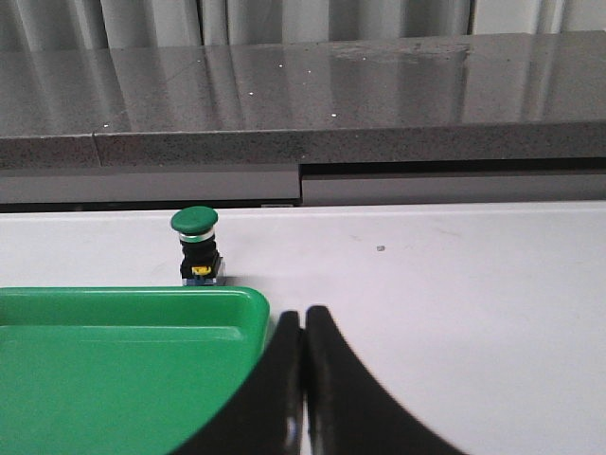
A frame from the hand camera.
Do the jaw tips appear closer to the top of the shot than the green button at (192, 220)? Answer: No
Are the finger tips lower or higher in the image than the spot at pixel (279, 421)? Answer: Higher
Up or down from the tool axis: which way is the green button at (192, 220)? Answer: Down
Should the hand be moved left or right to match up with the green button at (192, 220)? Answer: Left
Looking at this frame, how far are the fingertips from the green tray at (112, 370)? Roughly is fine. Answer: 28cm
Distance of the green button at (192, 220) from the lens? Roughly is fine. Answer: 38cm
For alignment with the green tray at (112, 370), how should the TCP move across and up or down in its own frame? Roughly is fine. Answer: Left 14cm and down 15cm
